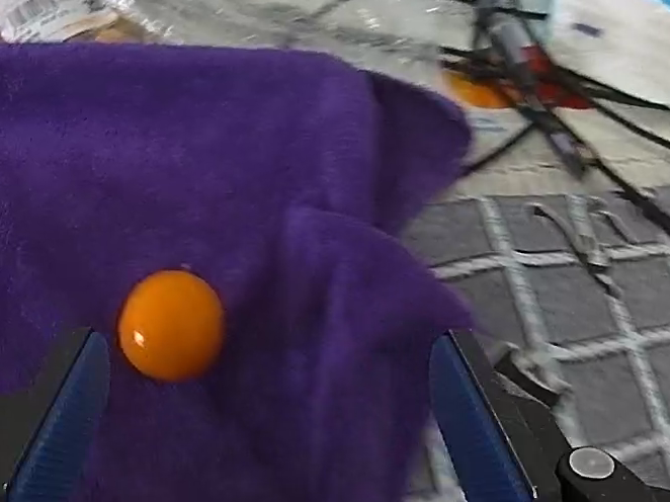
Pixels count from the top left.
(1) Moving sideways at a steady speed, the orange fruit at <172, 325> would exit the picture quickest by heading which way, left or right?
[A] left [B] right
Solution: [A] left
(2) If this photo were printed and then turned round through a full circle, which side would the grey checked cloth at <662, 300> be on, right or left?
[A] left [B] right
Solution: [B] right
